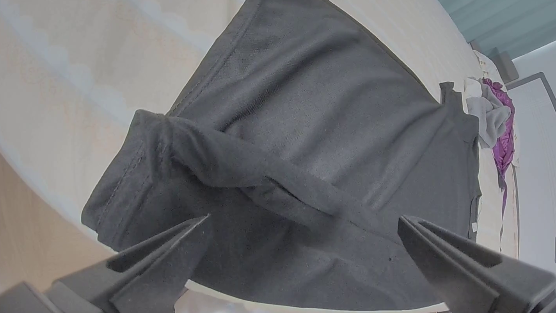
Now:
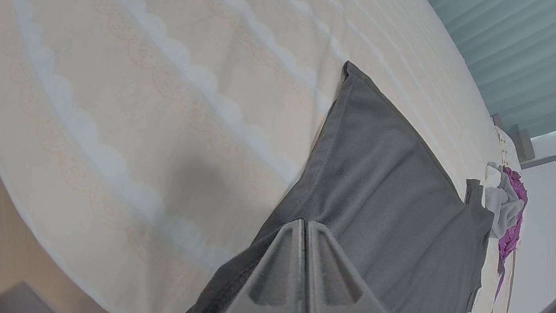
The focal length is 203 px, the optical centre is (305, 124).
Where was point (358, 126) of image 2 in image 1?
[282, 11]
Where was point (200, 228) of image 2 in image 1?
[123, 92]
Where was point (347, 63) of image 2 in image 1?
out of view
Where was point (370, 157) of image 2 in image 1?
[299, 35]
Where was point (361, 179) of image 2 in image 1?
[288, 50]
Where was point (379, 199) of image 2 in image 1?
[318, 73]
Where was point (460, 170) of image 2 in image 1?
[430, 74]
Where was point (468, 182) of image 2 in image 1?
[442, 85]
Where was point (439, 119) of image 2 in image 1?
[393, 23]
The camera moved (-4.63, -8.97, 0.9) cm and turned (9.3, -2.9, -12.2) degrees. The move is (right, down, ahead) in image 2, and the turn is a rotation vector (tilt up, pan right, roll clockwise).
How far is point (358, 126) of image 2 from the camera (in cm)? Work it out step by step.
In image 1: (282, 11)
Lens distortion: too large to triangulate
Estimated depth ≈ 20.5 cm
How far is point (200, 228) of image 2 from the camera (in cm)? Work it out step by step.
In image 1: (123, 92)
Lens distortion: too large to triangulate
Estimated depth ≈ 10.6 cm
